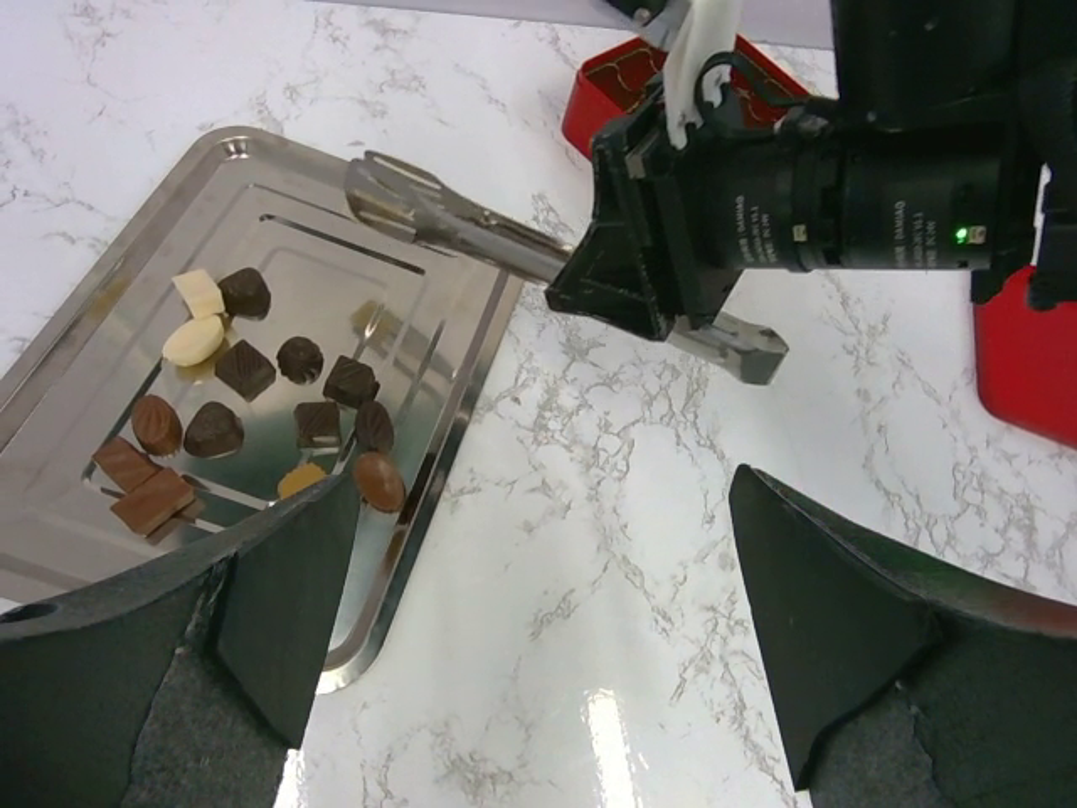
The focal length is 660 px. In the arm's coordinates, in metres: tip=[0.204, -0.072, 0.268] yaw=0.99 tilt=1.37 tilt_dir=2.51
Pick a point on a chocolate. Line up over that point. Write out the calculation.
Chocolate: pixel (244, 367)
Where the gripper would land: (450, 649)
Offset right in the image: about -0.137 m
Offset up in the image: about 0.158 m
Image right, in the arm's axes = (cos(yaw), sin(yaw)) = (cos(0.99), sin(0.99)) = (0.549, 0.836)
Image up, in the arm's axes = (-sin(yaw), cos(yaw)) = (-0.836, 0.549)
Move = offset right * image right + offset up * image up = -0.137 * (0.549, 0.836) + 0.158 * (-0.836, 0.549) = (-0.207, -0.028) m
Goal = tip + move = (0.204, -0.072) + (-0.207, -0.028) = (-0.003, -0.100) m
Distance to move = sqrt((-0.207)^2 + (-0.028)^2) = 0.209 m
Lined up before the move (within 0.02 m)? 0.209 >= 0.02, so no
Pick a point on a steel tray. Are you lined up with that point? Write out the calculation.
Steel tray: pixel (335, 278)
Where the gripper would land: (450, 649)
Offset right in the image: about -0.097 m
Offset up in the image: about 0.244 m
Image right, in the arm's axes = (cos(yaw), sin(yaw)) = (cos(0.99), sin(0.99)) = (0.549, 0.836)
Image up, in the arm's axes = (-sin(yaw), cos(yaw)) = (-0.836, 0.549)
Move = offset right * image right + offset up * image up = -0.097 * (0.549, 0.836) + 0.244 * (-0.836, 0.549) = (-0.257, 0.053) m
Goal = tip + move = (0.204, -0.072) + (-0.257, 0.053) = (-0.053, -0.019) m
Distance to move = sqrt((-0.257)^2 + 0.053^2) = 0.262 m
Lined up (within 0.02 m)? 0.262 >= 0.02, so no
